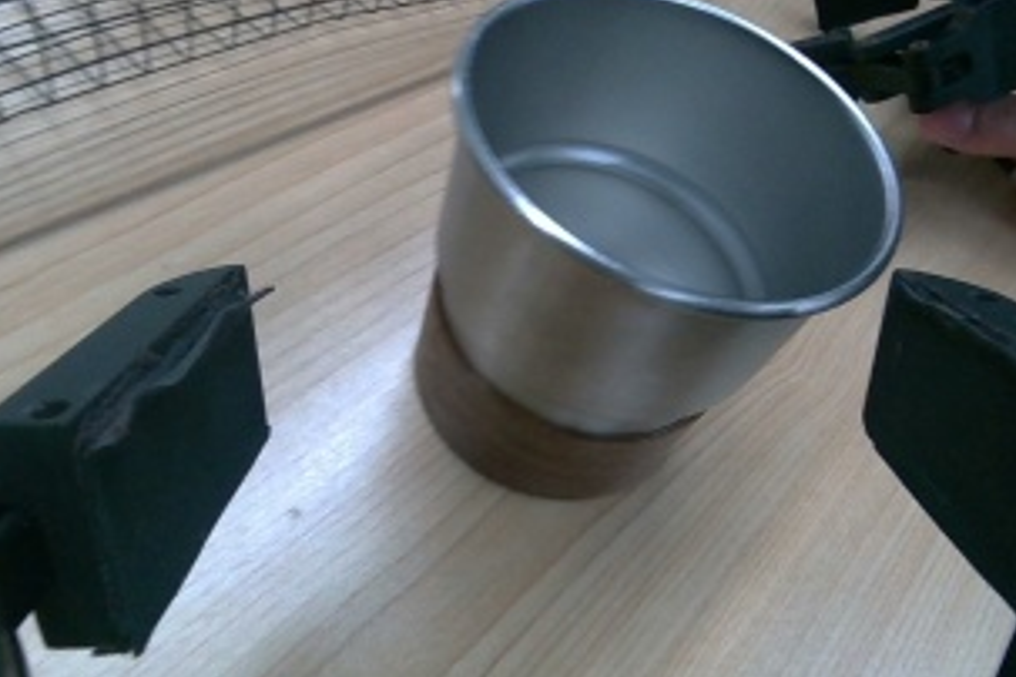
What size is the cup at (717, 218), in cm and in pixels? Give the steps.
Physical span ≈ 7.3 cm
Opposite edges: (446, 192), (896, 236)
Apparent span = √((896 - 446)² + (236 - 192)²) = 452 px
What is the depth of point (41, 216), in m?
0.179
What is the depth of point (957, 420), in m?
0.082
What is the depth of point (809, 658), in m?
0.159
